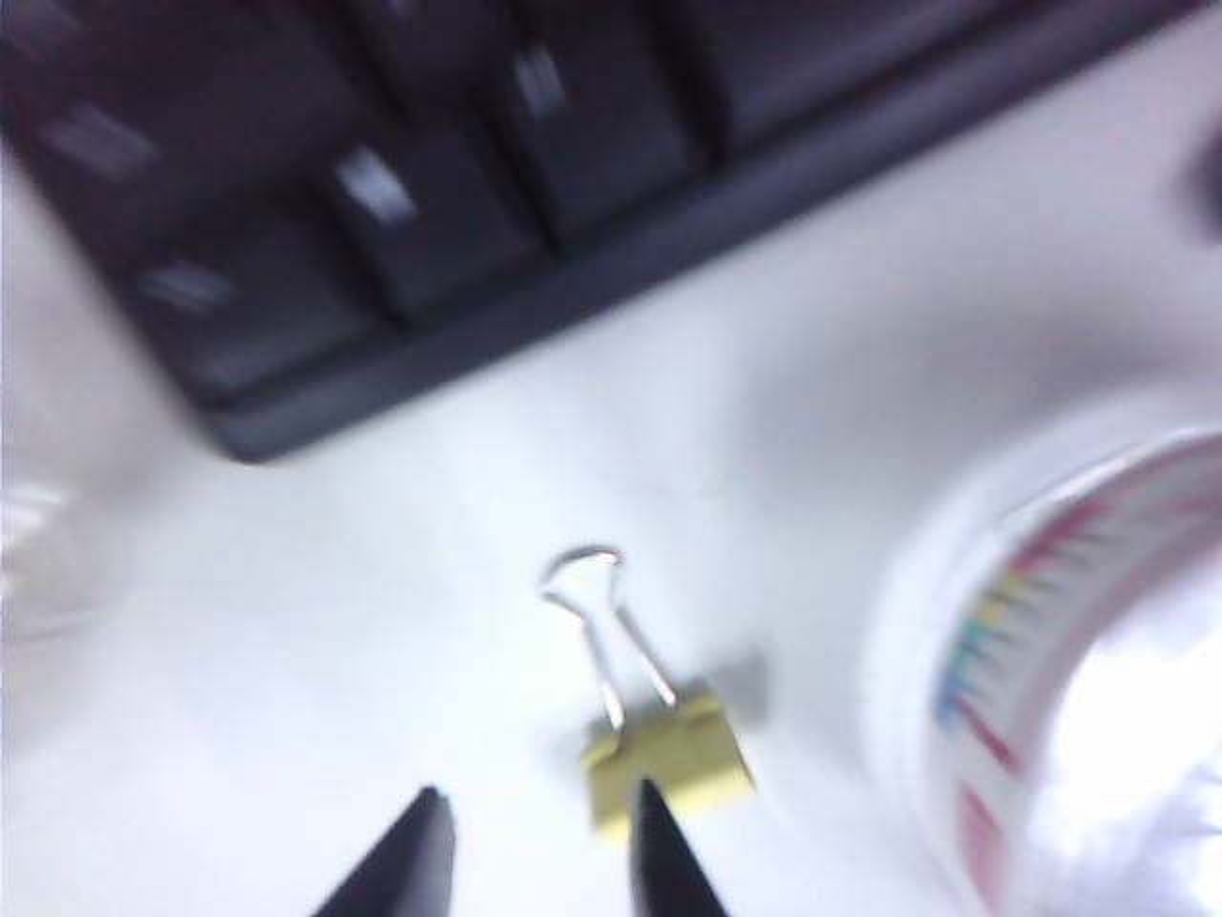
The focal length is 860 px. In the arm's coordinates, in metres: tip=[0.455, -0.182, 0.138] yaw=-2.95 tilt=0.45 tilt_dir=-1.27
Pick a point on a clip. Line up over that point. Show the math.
Clip: at (661, 755)
Where the gripper would land: (589, 664)
Offset right in the image ≈ 0.013 m
Offset up in the image ≈ -0.014 m
Image right, in the arm's axes = (cos(yaw), sin(yaw)) = (cos(-2.95), sin(-2.95)) = (-0.982, -0.190)
Image up, in the arm's axes = (-sin(yaw), cos(yaw)) = (0.190, -0.982)
Move = offset right × image right + offset up × image up = 0.013 × (-0.982, -0.190) + (-0.014) × (0.190, -0.982) = (-0.015, 0.011) m
Target = tip + move = (0.455, -0.182) + (-0.015, 0.011) = (0.440, -0.171) m
Length of the move = √((-0.015)² + 0.011²) = 0.019 m
Lined up before the move (within 0.02 m)? 0.019 < 0.02, so yes
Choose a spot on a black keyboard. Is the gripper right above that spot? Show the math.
Black keyboard: at (478, 172)
Where the gripper would land: (589, 664)
Offset right in the image ≈ -0.012 m
Offset up in the image ≈ 0.073 m
Image right, in the arm's axes = (cos(yaw), sin(yaw)) = (cos(-2.95), sin(-2.95)) = (-0.982, -0.190)
Image up, in the arm's axes = (-sin(yaw), cos(yaw)) = (0.190, -0.982)
Move = offset right × image right + offset up × image up = -0.012 × (-0.982, -0.190) + 0.073 × (0.190, -0.982) = (0.026, -0.069) m
Target = tip + move = (0.455, -0.182) + (0.026, -0.069) = (0.481, -0.251) m
Length of the move = √(0.026² + (-0.069)²) = 0.074 m
Lined up (within 0.02 m)? 0.074 ≥ 0.02, so no
